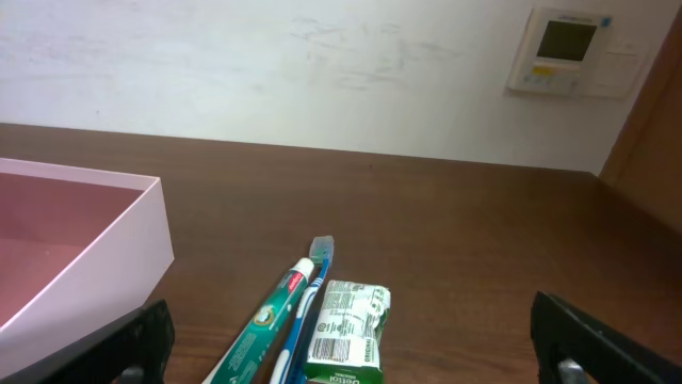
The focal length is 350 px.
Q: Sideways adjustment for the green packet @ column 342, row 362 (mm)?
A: 3 right
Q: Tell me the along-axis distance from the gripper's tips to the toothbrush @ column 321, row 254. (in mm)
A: 224
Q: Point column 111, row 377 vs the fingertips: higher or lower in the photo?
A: lower
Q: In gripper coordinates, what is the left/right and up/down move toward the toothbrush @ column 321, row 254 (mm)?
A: 19 left / 135 down
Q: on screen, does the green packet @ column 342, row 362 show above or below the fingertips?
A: below
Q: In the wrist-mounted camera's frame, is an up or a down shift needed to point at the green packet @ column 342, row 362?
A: down
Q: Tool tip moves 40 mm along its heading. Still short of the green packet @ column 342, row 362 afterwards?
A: yep
